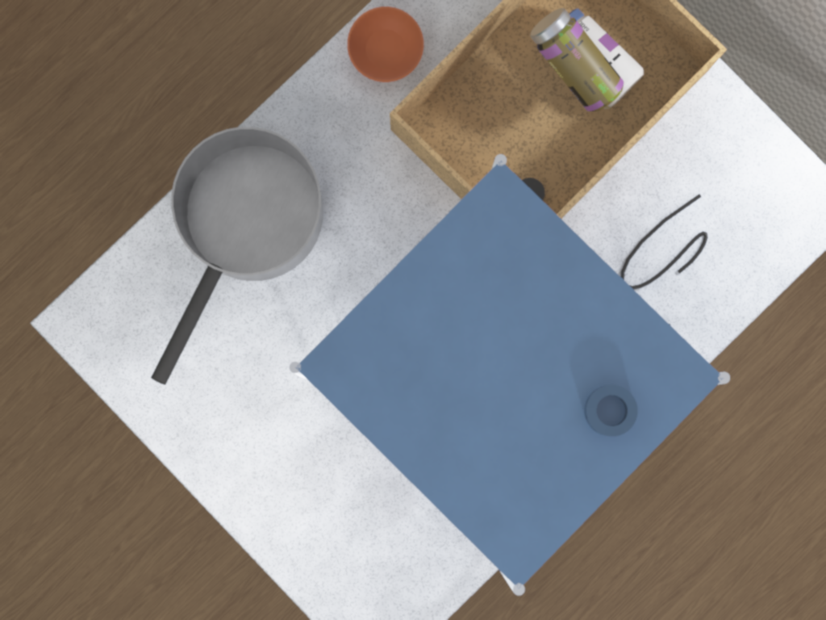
Operator: How distant is the spot at [210, 203] from the bowl at [385, 43]? Report lengths in m. Return JSON.
Robot: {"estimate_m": 0.33}
Operator: What depth would a depth sensor at the camera report for the jar at [577, 60]? Report lengths in m. Return JSON.
Robot: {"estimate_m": 2.08}
Operator: Which is at less depth: the spot at [421, 391] or the pot at [241, 216]? Return JSON.
Robot: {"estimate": "spot at [421, 391]"}
Operator: Need the closer of the bowl at [385, 43] and the spot at [740, 599] to the camera. Return JSON.
Robot: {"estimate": "bowl at [385, 43]"}
Operator: What depth would a depth sensor at the camera report for the spot at [219, 182]? Report lengths in m. Return JSON.
Robot: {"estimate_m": 2.22}
Operator: What's the z-distance of the spot at [210, 203] from the camera? Report lengths in m. Return JSON.
Robot: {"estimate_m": 2.22}
Operator: When you look at this picture and think about how far things are from the camera, which would you say is nearer, the spot at [185, 2] or the spot at [342, 257]? Return JSON.
Robot: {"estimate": "spot at [342, 257]"}
